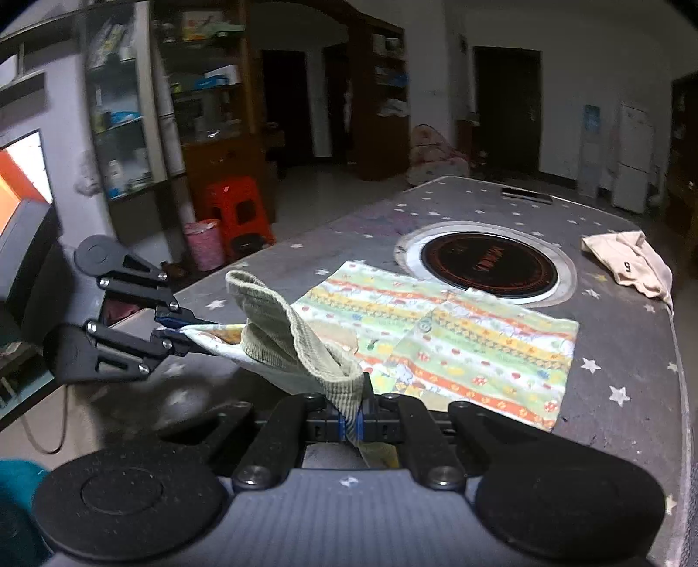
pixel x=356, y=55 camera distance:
3.1 m
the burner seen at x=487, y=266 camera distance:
0.5 m
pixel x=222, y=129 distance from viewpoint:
2.1 m
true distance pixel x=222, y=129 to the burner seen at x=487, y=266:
2.3 m
